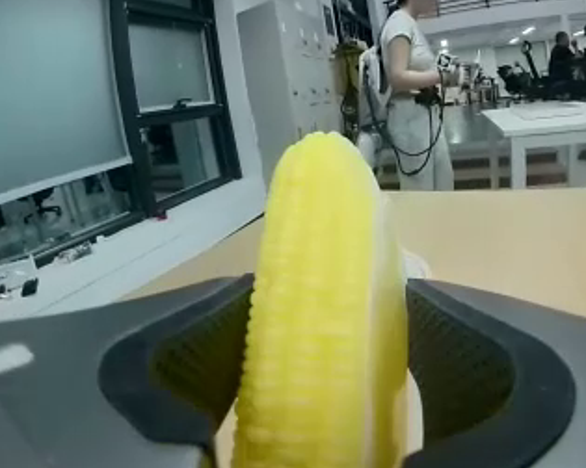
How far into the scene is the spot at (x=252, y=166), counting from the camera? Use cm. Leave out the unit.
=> 242.6
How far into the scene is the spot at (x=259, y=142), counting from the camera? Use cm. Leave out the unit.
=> 225.6
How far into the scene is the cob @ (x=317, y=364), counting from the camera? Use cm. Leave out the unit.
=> 8.5
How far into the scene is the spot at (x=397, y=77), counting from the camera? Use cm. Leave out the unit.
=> 98.8
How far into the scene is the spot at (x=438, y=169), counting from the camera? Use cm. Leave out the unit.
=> 116.6
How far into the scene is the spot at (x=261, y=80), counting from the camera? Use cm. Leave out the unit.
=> 198.1
